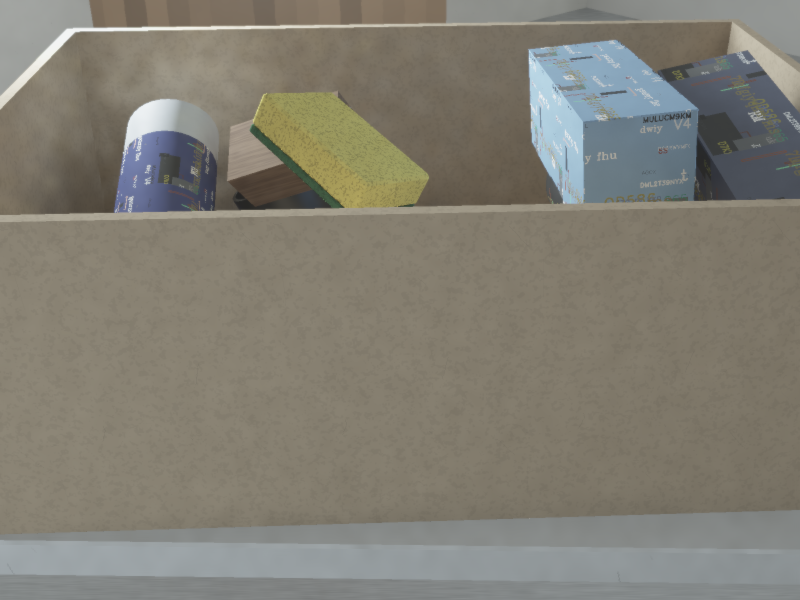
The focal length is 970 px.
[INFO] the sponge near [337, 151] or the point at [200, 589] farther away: The point at [200, 589]
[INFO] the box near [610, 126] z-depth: 59 centimetres
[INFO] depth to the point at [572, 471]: 62 centimetres
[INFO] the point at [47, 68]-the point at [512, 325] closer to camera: The point at [512, 325]
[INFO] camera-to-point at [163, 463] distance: 60 centimetres
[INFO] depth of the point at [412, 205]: 69 centimetres
